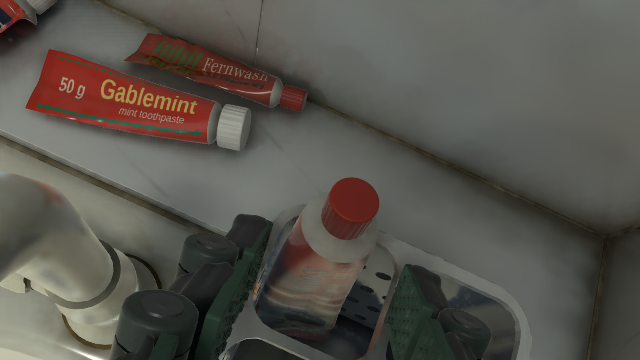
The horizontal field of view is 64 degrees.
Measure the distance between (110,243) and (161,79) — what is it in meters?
0.11

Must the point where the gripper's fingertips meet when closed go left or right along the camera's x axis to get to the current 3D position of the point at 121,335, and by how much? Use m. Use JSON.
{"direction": "left", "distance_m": 0.043}

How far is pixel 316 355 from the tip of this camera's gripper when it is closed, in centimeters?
3.5

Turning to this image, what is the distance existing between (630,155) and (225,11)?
0.25 meters

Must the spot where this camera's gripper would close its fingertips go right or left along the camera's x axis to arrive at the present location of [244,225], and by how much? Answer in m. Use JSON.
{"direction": "left", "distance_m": 0.028}

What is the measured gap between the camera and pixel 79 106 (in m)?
0.32

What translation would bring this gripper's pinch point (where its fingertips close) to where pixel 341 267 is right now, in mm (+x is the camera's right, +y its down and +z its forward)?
(5, -6, 22)

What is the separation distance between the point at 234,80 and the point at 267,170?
0.06m

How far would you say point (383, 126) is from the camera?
35.2 cm

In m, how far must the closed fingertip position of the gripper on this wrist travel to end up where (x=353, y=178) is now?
0.04

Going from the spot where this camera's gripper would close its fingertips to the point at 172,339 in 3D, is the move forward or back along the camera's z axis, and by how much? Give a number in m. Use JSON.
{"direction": "back", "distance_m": 0.067}

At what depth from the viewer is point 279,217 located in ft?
0.67

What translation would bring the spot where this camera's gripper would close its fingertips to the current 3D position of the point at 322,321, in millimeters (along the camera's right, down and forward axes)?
(-1, 40, 117)

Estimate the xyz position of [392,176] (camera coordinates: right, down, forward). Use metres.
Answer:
(0.049, -0.002, 0.348)

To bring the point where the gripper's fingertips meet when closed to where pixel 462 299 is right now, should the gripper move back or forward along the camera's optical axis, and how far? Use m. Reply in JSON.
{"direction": "forward", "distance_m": 0.063}

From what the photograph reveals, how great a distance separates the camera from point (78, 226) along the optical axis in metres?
0.17

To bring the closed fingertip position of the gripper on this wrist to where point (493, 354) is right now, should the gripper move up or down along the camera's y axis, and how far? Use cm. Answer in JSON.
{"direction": "down", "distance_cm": 3.8}

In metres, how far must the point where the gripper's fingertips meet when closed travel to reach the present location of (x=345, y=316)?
0.17

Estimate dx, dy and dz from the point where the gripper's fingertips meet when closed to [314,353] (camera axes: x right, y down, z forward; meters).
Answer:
(-0.005, 0.026, 0.022)

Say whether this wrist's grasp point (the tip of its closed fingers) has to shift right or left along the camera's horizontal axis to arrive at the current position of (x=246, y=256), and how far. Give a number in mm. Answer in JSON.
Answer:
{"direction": "left", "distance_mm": 24}
